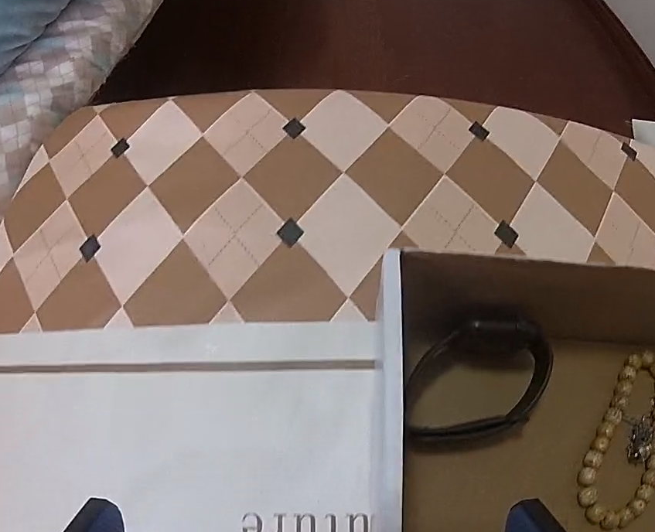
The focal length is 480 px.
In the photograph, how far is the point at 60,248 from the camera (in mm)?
262

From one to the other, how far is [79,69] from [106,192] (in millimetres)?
222

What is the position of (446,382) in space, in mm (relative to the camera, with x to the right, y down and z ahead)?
(56, 53, 212)

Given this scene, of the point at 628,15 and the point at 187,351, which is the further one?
the point at 628,15

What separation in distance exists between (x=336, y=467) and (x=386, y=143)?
196 mm

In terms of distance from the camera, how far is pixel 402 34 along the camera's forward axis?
113.5 centimetres

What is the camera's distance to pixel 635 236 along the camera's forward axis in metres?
0.26

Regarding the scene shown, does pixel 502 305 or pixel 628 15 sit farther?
pixel 628 15

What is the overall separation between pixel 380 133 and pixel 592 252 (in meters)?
0.15

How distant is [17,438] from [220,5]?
1382mm

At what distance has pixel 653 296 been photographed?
0.584 ft

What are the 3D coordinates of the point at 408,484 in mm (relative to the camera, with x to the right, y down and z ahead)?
(36, 93, 188)

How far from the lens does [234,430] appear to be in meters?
0.20

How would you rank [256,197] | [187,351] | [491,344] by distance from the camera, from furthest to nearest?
1. [256,197]
2. [187,351]
3. [491,344]

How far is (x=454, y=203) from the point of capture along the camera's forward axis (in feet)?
0.88

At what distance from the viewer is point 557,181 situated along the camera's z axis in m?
0.28

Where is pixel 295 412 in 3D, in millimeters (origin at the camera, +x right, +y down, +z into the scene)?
(-14, 66, 209)

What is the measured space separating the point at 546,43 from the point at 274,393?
1.35 metres

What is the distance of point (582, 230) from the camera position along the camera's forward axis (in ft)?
0.85

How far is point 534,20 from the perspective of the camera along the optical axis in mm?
1225

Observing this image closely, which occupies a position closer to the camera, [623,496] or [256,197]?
[623,496]

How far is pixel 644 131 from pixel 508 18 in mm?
743

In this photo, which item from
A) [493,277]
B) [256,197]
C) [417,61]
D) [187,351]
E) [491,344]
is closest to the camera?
[493,277]
